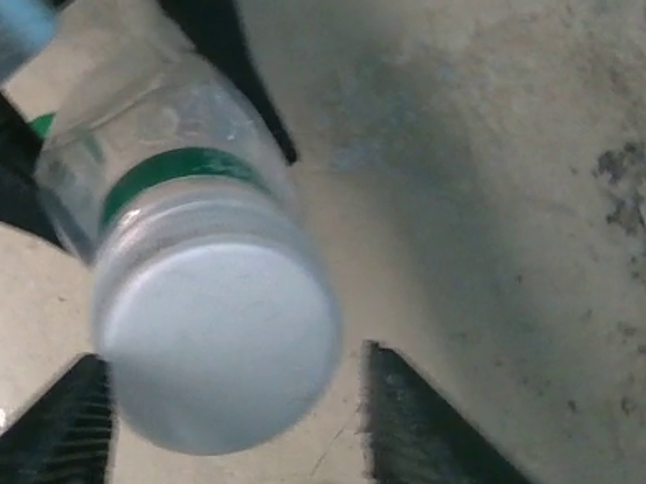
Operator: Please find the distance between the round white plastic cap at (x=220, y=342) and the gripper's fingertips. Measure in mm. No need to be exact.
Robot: Roughly 7 mm.
